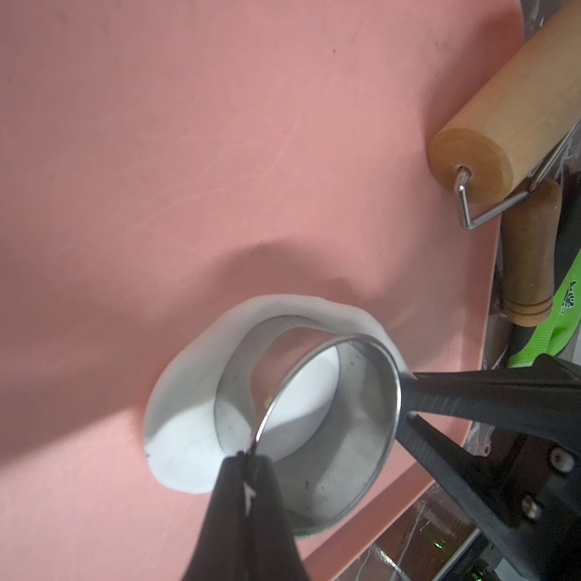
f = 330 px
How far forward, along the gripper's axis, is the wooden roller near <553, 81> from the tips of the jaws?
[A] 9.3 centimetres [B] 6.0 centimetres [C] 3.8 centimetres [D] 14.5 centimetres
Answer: [A]
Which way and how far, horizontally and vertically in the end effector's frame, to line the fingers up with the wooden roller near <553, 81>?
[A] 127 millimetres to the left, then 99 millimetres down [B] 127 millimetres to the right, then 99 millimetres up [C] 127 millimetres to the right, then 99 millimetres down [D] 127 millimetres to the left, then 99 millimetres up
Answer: [B]
